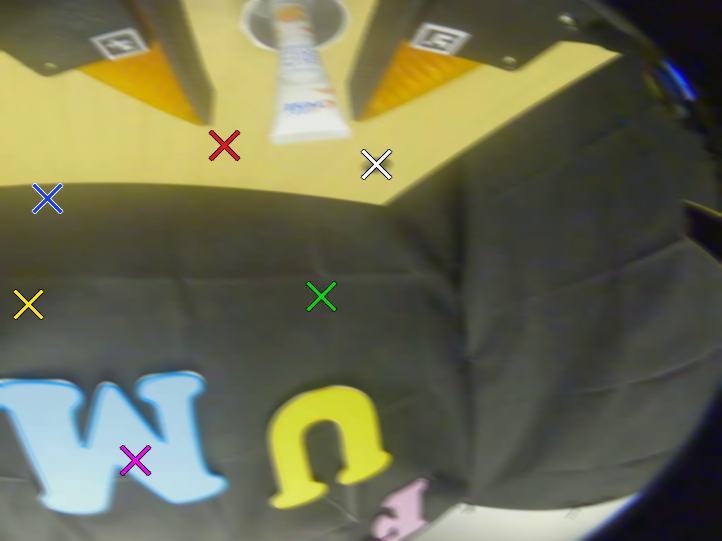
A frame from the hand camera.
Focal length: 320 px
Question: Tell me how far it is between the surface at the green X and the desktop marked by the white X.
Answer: 33.0 centimetres

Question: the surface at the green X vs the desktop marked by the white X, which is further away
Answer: the surface at the green X

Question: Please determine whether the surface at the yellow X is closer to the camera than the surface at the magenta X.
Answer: yes

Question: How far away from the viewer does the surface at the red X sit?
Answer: 39.5 centimetres

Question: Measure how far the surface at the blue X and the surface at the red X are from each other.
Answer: 34.1 centimetres

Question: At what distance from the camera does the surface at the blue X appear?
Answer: 30.9 centimetres

